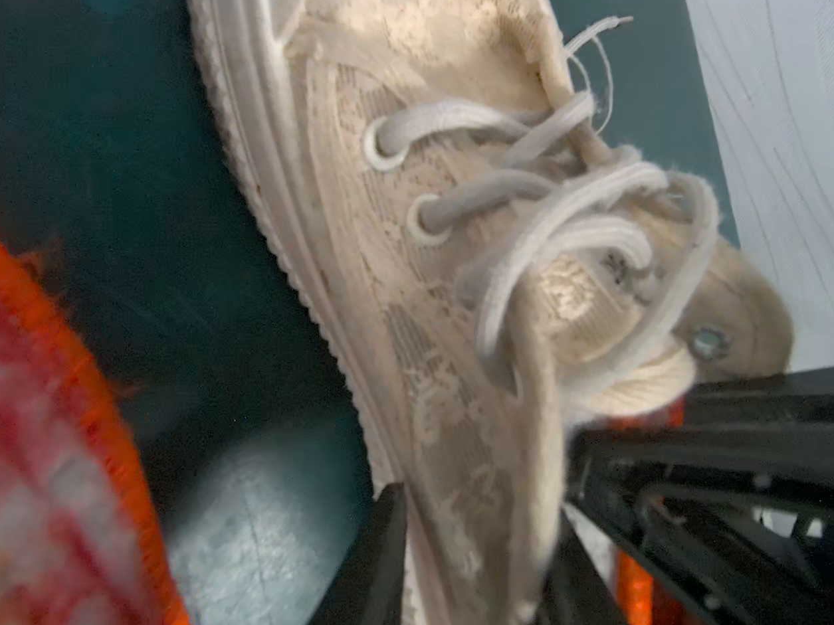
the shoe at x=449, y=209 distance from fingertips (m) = 0.06
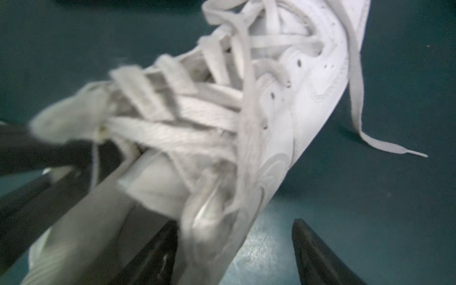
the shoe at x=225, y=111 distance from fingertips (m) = 0.07
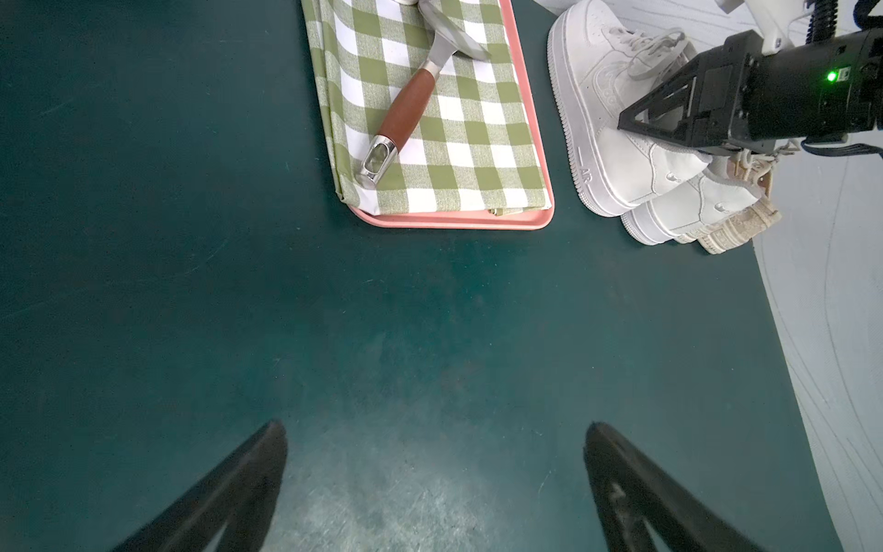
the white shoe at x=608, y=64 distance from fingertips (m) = 0.40
